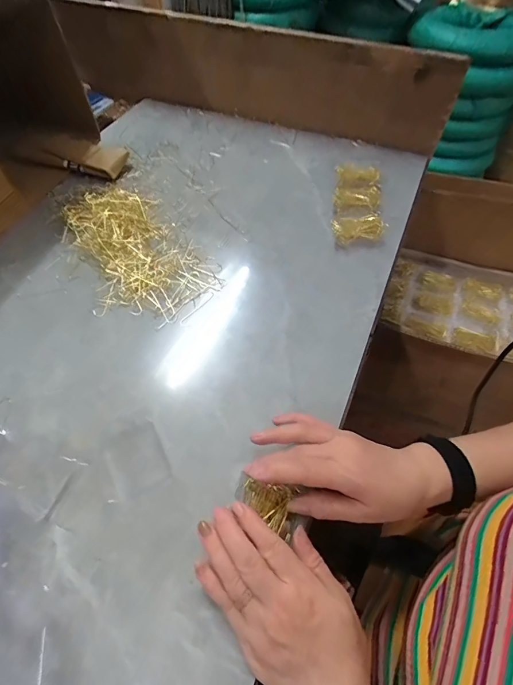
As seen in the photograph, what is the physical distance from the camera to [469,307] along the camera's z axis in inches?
28.14

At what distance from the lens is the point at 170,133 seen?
28.15 inches

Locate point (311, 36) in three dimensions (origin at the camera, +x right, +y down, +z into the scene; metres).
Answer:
(0.090, -0.499, 0.583)

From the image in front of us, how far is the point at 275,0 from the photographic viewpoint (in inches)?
57.34

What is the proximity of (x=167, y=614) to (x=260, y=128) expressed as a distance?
0.79 meters

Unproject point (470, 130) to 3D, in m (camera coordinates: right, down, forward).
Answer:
(0.833, -0.825, 1.392)

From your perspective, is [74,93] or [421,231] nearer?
[74,93]

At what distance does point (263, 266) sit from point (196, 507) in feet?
1.04

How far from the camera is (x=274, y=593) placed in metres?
0.26

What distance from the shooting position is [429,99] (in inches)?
24.09

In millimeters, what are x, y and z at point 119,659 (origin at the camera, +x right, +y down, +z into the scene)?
(-104, 242, 272)

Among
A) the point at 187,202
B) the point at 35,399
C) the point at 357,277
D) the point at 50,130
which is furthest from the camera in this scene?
the point at 50,130

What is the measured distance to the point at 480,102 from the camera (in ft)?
4.86

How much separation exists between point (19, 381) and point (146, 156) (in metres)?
0.49

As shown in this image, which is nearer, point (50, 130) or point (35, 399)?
point (35, 399)

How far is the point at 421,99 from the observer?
626 mm

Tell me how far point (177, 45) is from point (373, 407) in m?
0.84

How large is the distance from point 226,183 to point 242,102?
13.20 inches

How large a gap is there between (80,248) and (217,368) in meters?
0.29

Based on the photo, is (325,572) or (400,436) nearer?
(325,572)

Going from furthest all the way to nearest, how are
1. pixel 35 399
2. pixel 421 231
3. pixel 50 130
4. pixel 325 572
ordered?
pixel 421 231 > pixel 50 130 > pixel 35 399 > pixel 325 572

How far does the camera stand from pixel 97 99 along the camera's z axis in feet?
2.53

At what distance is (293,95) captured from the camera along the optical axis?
29.92 inches
